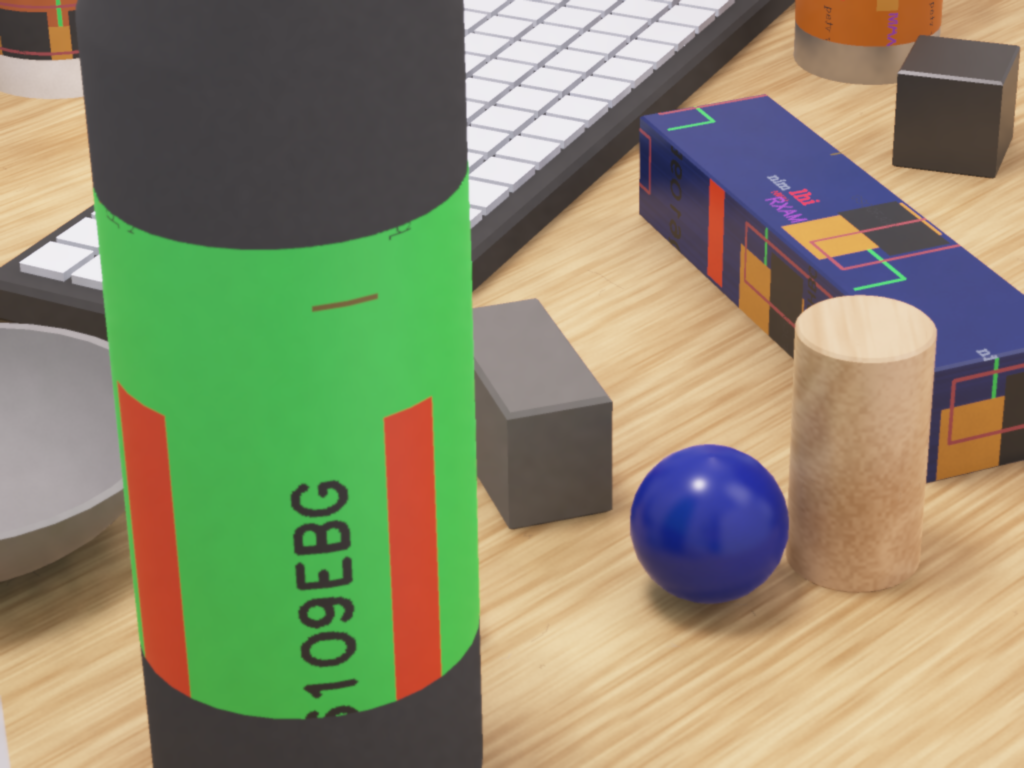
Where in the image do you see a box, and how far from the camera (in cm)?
(833,241), 75.0 cm

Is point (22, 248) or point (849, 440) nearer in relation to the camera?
point (849, 440)

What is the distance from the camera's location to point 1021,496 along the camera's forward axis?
2.277ft

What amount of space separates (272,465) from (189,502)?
0.87 inches

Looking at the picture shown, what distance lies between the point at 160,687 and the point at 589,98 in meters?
0.386

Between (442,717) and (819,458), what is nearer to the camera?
(442,717)

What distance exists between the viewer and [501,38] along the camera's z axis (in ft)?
3.093

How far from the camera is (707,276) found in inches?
31.78

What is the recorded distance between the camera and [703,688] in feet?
2.035

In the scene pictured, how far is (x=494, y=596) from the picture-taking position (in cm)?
65.6

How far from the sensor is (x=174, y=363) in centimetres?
51.0

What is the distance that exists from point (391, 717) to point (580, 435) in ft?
0.467

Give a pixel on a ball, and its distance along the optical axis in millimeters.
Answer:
(709,524), 627 millimeters

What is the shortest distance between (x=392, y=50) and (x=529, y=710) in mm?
194

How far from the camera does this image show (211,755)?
0.557m

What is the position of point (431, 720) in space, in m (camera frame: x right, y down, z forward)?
(-0.017, 0.073, 0.561)

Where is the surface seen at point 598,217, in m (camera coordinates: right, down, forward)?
(0.028, -0.055, 0.849)

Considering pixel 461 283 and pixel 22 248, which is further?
pixel 22 248

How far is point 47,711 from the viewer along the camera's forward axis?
2.021 feet
